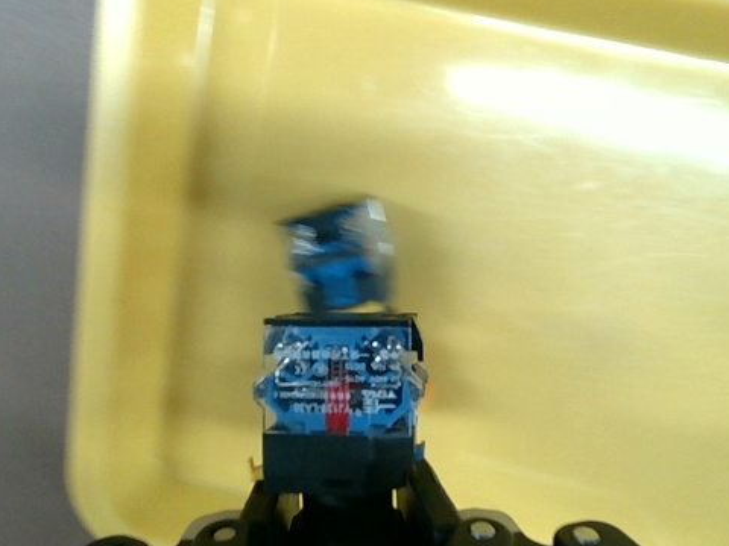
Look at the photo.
- spatial distance the yellow tray at (629, 282) to the spot at (559, 185) (mm): 46
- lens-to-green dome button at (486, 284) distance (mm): Not found
